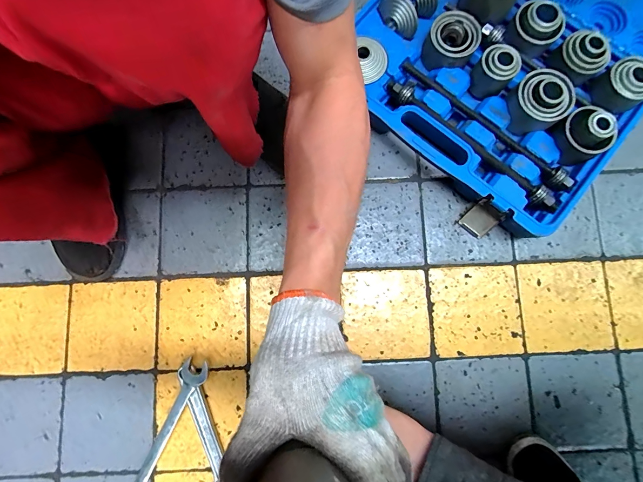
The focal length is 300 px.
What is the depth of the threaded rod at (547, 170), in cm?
52.9
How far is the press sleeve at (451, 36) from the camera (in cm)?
52.8
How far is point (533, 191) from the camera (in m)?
0.502
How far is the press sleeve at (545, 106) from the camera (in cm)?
51.7
